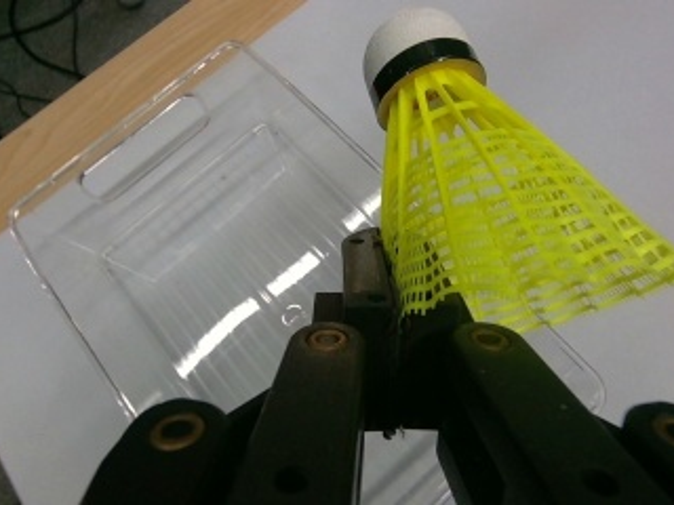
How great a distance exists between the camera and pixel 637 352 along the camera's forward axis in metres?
0.250

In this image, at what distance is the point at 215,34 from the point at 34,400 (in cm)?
28.8

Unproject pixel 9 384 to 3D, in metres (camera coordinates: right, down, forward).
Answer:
(-0.206, 0.083, 0.286)

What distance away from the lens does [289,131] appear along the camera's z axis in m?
0.316

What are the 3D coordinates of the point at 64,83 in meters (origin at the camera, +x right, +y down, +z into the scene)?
(-0.718, -0.446, 1.198)

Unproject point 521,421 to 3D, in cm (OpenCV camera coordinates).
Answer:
(2.3, 2.1, 5.6)

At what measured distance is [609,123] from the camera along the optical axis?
0.291 meters

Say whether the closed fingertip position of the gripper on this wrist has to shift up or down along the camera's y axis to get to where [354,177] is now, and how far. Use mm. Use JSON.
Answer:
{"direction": "up", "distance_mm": 57}

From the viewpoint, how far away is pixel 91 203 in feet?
1.042

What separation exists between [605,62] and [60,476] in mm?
432

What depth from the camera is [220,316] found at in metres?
0.283

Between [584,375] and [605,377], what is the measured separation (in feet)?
0.036

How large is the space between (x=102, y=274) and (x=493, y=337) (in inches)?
11.33

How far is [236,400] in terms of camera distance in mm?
267

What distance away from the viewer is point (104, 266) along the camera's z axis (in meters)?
0.302

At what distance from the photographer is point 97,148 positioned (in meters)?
0.332

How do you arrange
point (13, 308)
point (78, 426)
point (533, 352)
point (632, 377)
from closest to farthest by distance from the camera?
point (533, 352), point (632, 377), point (78, 426), point (13, 308)

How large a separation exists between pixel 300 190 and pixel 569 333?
184 mm

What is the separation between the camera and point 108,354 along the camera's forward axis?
0.933ft

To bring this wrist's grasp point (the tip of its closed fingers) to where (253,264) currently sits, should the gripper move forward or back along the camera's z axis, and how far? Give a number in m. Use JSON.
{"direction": "forward", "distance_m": 0.177}

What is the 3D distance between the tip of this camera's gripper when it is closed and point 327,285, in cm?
16.9

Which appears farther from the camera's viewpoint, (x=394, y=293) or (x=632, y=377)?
(x=632, y=377)

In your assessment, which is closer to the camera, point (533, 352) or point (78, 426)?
point (533, 352)

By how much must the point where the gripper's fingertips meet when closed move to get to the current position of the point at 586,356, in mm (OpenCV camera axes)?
(129, 51, 139)

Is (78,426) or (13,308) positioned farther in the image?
(13,308)

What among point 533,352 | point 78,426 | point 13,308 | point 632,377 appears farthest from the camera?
point 13,308

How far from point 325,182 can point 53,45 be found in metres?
1.312
